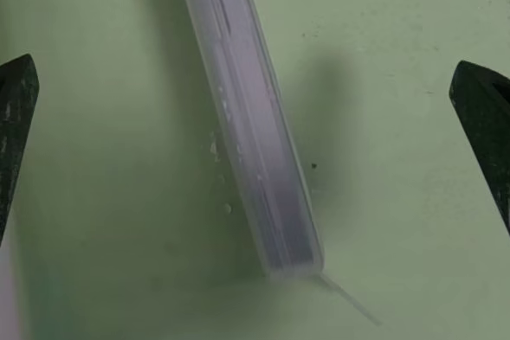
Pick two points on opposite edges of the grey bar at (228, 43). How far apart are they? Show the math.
True size ≈ 1.5 cm
Opposite edges: (201, 51), (261, 34)
Size in pixels = sqrt((261 - 201)^2 + (51 - 34)^2) = 62 px
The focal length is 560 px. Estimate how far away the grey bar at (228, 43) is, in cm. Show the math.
Depth = focal length * true size / size in pixels = 560 * 1.5 / 62 = 13.5 cm
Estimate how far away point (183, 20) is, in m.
0.171
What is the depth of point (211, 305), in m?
0.159
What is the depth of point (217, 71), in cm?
13.6
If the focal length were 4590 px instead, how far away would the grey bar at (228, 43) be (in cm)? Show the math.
Depth = focal length * true size / size in pixels = 4590 * 1.5 / 62 = 111.0 cm
